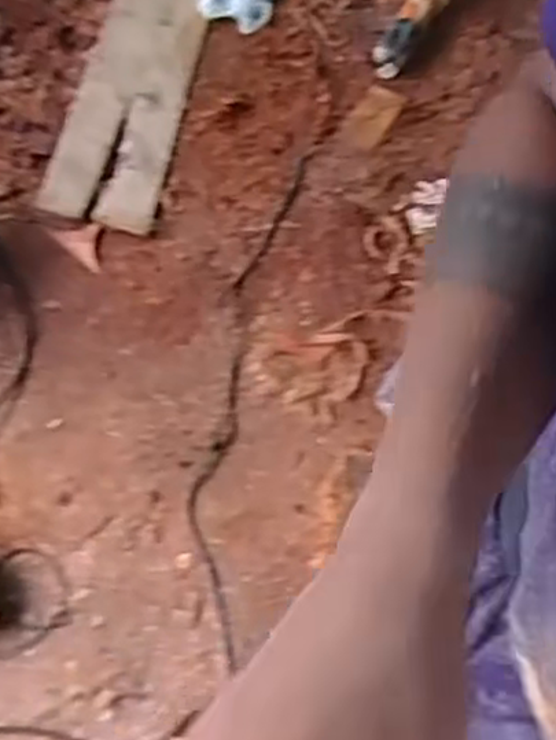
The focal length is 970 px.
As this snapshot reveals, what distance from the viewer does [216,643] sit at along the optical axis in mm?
1340

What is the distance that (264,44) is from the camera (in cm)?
178.3

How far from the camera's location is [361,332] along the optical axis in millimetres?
1532

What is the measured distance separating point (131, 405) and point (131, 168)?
1.377 feet

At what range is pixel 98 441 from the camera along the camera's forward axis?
4.775 ft

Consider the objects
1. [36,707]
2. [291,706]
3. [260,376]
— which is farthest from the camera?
[260,376]

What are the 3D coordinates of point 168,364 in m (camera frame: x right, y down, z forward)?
(-0.169, -0.009, 1.501)

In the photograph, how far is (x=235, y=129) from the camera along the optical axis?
5.515 feet

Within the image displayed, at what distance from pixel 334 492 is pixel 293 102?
2.451 feet

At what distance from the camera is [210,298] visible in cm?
155.3

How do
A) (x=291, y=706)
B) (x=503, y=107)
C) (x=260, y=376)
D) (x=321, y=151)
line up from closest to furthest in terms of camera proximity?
(x=291, y=706), (x=503, y=107), (x=260, y=376), (x=321, y=151)

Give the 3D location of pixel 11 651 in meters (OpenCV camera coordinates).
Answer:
(-0.361, 0.379, 1.348)

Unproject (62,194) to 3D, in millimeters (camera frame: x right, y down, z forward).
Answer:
(-354, -288, 1572)

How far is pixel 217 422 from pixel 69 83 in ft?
2.293

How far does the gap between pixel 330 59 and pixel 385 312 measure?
1.778ft

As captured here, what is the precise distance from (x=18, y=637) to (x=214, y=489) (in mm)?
335

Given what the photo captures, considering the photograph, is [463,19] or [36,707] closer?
[36,707]

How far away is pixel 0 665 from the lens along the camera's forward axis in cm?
133.9

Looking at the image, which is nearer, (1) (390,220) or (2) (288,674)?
(2) (288,674)

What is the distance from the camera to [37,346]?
1.532m

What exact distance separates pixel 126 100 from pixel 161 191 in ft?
0.654

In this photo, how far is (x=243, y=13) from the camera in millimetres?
1797
